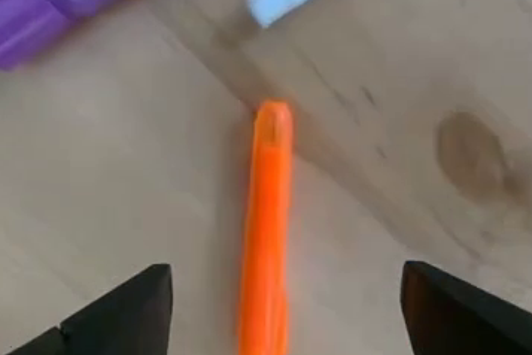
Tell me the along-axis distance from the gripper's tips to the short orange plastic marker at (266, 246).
Approx. 0.027 m.

